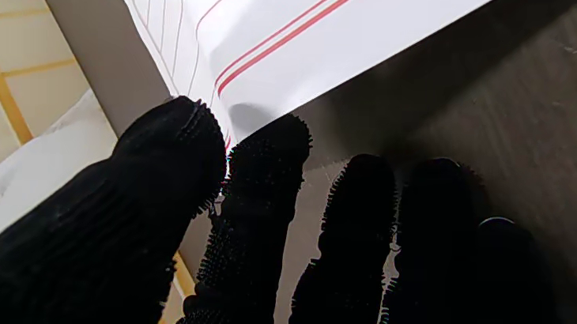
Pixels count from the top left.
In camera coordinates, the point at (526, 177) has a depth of 96 millimetres.
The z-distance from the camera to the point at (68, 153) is 386 millimetres.
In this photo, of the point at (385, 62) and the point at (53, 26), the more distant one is the point at (53, 26).
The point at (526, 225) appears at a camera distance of 99 millimetres.
